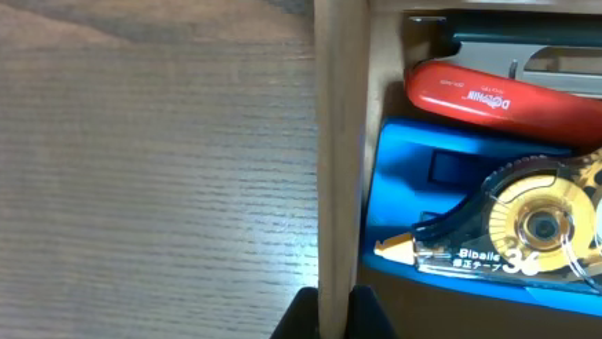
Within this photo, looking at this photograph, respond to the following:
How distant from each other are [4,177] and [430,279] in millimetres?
177

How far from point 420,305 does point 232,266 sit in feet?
0.257

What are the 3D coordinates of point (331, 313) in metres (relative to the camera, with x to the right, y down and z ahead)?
(0.006, 0.026, 0.081)

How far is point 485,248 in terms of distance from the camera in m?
0.126

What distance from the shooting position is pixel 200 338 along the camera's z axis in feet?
0.663

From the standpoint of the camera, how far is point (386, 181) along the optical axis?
0.143 metres

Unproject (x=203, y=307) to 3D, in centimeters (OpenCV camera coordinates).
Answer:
(-4.2, 5.9, 19.7)

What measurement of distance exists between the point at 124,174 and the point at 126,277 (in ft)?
0.154

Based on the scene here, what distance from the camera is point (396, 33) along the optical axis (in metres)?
0.148

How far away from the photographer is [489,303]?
0.172 metres

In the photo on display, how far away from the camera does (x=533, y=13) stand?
13.0cm

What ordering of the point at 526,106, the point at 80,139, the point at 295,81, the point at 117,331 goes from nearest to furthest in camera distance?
the point at 526,106, the point at 295,81, the point at 80,139, the point at 117,331

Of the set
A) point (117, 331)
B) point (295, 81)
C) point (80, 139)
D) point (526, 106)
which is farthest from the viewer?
point (117, 331)

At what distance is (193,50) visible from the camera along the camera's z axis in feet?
0.547

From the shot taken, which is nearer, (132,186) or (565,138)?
(565,138)

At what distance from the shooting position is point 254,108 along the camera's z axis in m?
0.169

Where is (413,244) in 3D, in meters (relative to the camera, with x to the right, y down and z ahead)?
(0.034, 0.022, 0.133)

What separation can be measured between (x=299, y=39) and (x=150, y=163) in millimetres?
77

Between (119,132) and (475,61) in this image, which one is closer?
(475,61)

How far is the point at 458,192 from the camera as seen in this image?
0.138m

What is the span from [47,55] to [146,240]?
0.082 meters

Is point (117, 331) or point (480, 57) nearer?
point (480, 57)

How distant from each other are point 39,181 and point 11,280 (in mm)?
52
